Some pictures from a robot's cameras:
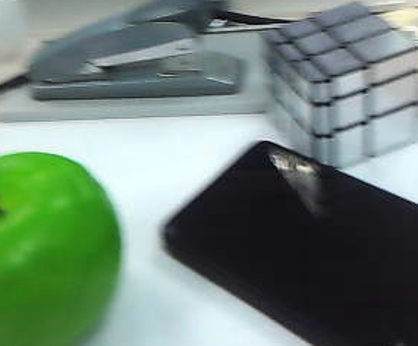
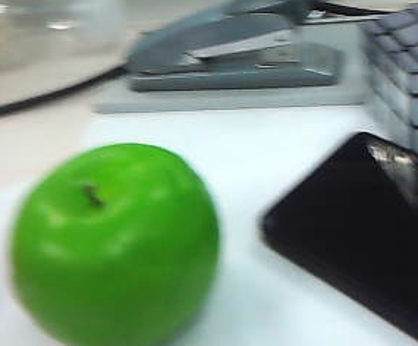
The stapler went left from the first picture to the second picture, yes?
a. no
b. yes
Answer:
a. no
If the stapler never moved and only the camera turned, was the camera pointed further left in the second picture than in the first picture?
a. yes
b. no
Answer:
a. yes
